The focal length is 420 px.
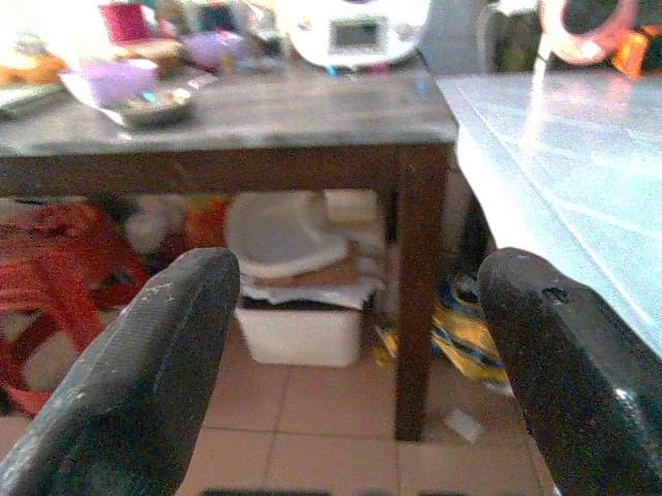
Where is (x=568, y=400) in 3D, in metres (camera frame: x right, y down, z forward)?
(0.038, 0.025, 0.067)

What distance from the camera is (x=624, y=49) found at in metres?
0.685

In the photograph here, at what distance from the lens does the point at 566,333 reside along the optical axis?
0.068 metres

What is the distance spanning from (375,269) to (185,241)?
57.9cm

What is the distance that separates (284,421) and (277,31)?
943 mm

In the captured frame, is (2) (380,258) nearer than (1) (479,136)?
No

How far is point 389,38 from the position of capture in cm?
80.7

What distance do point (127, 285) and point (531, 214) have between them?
3.363 feet

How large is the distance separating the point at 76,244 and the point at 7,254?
12.8cm

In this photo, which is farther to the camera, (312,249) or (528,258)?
(312,249)

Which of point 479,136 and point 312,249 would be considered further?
point 312,249

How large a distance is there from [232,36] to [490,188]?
0.854 metres

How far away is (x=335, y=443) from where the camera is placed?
36.23 inches

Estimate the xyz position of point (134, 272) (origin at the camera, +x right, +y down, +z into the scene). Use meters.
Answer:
(-0.485, 0.062, 1.012)

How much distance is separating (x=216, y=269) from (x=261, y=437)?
0.971m

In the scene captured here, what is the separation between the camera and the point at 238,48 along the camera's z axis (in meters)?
0.976

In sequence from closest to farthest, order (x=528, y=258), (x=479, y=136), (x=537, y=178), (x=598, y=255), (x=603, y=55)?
(x=528, y=258), (x=598, y=255), (x=537, y=178), (x=479, y=136), (x=603, y=55)

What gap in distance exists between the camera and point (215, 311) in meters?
0.084

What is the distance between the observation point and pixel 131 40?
0.985m

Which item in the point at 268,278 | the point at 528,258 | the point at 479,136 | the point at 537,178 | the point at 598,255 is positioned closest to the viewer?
the point at 528,258

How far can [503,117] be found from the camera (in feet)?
1.719

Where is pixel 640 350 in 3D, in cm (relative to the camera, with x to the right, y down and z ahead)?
(4.6, 1.6, 6.2)

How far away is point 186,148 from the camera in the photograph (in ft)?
1.772
